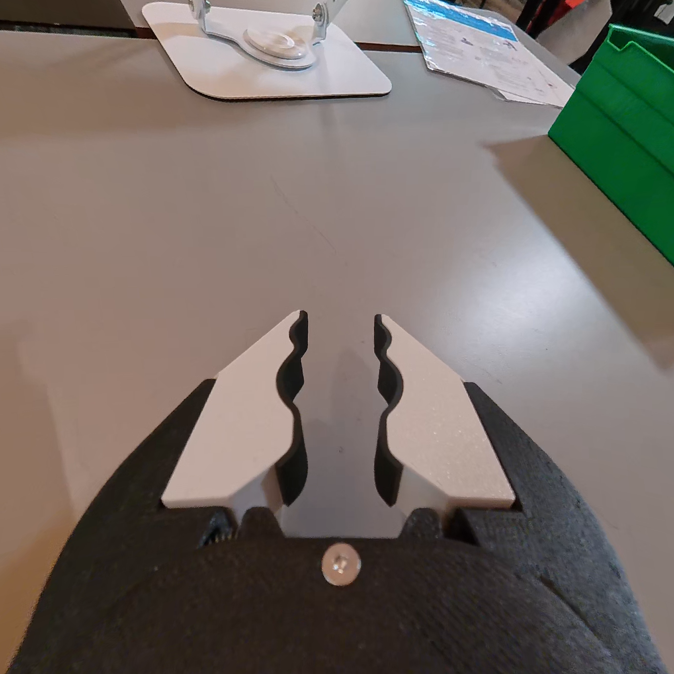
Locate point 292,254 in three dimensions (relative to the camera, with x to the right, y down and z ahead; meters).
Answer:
(-0.030, -0.056, 0.222)

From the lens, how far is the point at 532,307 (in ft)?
0.82

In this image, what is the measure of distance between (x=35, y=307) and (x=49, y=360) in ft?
0.11

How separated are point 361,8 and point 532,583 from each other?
676mm

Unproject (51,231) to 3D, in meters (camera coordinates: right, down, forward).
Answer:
(-0.162, -0.060, 0.191)

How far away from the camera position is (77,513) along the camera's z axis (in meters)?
0.13

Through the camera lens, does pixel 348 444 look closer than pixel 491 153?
Yes

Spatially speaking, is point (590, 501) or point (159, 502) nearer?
point (159, 502)

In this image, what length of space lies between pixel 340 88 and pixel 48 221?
11.73 inches

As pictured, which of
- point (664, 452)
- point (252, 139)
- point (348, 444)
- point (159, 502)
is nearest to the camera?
point (159, 502)

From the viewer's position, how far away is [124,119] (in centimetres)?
25.1

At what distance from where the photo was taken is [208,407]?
8.5 cm

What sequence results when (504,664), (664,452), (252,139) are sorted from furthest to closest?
(252,139) > (664,452) > (504,664)

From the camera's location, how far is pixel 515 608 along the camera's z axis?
0.04m

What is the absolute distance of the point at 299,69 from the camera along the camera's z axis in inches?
13.51

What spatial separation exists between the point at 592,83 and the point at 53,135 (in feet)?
1.67

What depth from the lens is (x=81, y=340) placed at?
16.4cm

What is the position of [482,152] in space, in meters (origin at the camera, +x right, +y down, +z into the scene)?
(0.161, -0.202, 0.353)

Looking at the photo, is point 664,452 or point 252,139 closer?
point 664,452

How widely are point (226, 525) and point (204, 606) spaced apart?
0.64 inches

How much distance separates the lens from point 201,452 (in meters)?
0.07

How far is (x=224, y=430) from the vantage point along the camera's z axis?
0.08 metres

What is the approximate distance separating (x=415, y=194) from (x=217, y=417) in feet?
0.90
